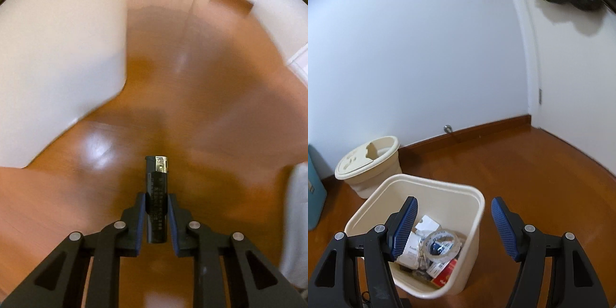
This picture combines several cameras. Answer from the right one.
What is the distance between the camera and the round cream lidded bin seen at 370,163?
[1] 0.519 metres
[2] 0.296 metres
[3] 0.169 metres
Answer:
[1] 0.519 metres
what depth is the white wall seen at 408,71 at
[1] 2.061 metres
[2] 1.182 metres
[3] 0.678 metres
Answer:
[3] 0.678 metres
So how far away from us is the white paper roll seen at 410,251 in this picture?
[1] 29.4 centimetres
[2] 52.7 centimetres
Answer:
[1] 29.4 centimetres
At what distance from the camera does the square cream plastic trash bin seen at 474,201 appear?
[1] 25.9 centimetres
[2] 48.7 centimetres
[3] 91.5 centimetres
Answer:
[1] 25.9 centimetres
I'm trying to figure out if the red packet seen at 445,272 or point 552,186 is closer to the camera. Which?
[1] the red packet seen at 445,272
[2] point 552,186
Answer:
[1] the red packet seen at 445,272
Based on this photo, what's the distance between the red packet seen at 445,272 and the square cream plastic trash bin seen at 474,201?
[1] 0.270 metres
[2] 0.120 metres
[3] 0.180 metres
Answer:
[3] 0.180 metres
